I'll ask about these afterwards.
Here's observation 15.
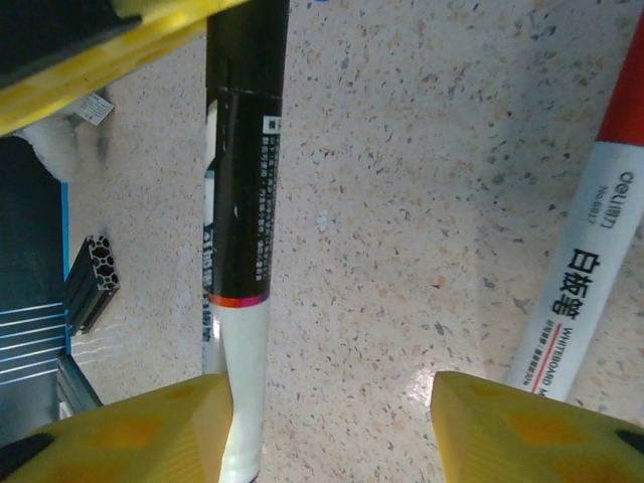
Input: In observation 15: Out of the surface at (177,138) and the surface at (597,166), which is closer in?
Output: The surface at (597,166)
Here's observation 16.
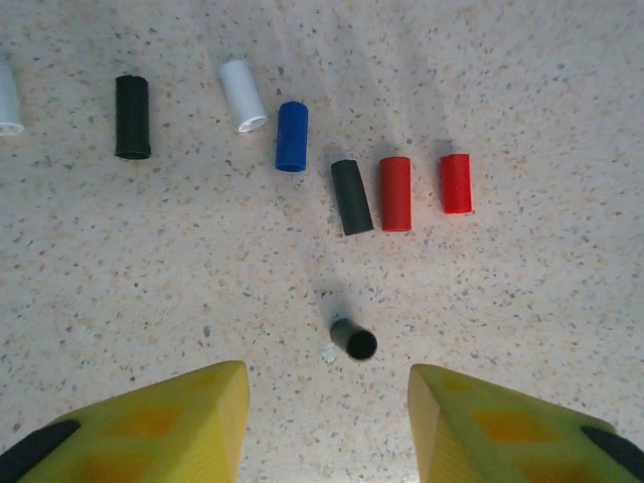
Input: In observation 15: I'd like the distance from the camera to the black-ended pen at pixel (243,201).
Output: Roughly 0.079 metres
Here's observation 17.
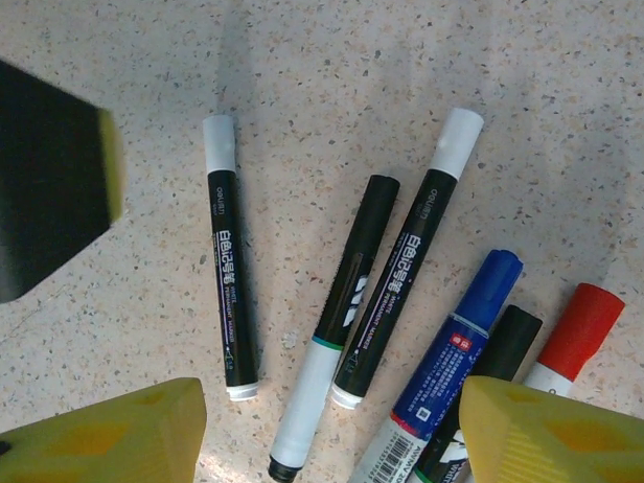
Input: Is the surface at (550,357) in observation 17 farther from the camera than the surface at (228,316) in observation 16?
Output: No
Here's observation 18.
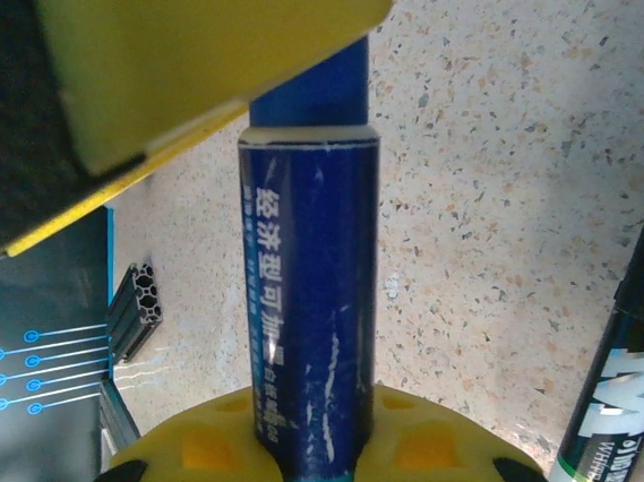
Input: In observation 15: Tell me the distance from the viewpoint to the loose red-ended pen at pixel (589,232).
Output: Roughly 0.101 metres
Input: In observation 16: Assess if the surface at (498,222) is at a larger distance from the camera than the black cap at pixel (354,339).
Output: Yes
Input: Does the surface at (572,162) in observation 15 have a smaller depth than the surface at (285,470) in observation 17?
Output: Yes
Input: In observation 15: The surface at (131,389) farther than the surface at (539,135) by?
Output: Roughly 0.274 metres
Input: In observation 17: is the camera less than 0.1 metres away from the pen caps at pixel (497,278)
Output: No
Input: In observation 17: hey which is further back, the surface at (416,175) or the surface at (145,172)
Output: The surface at (145,172)
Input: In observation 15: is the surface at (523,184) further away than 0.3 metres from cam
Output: No
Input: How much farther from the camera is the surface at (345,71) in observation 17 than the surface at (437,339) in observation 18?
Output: 0.056 metres
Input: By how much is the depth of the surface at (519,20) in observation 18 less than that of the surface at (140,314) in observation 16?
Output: 0.061 metres
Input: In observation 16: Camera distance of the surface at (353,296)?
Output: Roughly 0.209 metres
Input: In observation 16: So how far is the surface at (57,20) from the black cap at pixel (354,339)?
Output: Roughly 0.215 metres
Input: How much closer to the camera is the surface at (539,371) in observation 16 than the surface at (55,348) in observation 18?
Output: 0.382 metres
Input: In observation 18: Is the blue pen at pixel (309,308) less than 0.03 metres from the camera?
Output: No
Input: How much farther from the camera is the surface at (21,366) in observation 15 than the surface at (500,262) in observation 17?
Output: 0.413 metres
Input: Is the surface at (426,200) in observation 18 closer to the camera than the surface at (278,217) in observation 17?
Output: Yes
